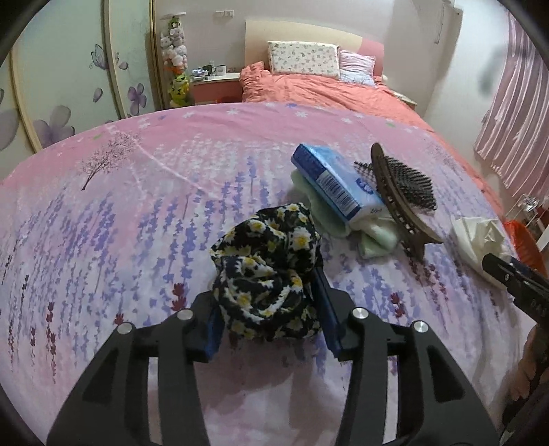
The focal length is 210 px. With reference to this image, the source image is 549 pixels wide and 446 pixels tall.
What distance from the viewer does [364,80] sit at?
152.6 centimetres

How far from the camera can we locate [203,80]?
4.585 feet

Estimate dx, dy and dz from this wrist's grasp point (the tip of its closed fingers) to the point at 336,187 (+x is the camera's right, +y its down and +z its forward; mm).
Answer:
(43, -59, 6)

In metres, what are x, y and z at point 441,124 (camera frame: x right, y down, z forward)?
(2.241, -1.324, 1.893)

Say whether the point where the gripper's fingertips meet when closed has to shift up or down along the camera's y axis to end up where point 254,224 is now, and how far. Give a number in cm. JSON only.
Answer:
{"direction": "up", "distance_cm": 3.4}

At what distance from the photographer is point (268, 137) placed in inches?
9.63

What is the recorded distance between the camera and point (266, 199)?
0.175 metres

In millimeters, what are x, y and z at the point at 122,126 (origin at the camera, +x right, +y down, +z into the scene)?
(-272, -177, 277)

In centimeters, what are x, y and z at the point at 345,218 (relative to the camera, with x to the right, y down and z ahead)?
(4.8, -0.4, 13.4)

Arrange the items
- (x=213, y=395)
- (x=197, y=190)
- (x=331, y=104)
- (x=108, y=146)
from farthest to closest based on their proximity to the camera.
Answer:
1. (x=331, y=104)
2. (x=108, y=146)
3. (x=197, y=190)
4. (x=213, y=395)

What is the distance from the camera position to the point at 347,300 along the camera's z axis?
0.280ft

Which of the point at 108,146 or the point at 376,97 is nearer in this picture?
the point at 108,146

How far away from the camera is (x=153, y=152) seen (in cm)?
21.6

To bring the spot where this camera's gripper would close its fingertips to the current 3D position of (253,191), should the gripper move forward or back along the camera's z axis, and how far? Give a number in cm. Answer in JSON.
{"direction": "forward", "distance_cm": 5.1}

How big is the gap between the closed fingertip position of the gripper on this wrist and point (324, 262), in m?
0.039

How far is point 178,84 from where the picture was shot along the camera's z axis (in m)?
1.442

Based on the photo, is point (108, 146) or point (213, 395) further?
point (108, 146)

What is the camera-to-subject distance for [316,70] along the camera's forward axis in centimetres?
146.3

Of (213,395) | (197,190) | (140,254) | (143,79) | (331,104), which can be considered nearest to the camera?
(213,395)

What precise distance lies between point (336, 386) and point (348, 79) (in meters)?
2.125

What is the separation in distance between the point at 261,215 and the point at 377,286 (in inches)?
3.77

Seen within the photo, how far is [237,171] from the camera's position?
0.198 meters

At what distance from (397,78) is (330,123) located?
256.0cm

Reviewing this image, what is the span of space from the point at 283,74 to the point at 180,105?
99.1cm

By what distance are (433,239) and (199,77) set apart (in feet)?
6.187

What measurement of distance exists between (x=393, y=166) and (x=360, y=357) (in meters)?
0.242

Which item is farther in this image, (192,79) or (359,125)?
(192,79)
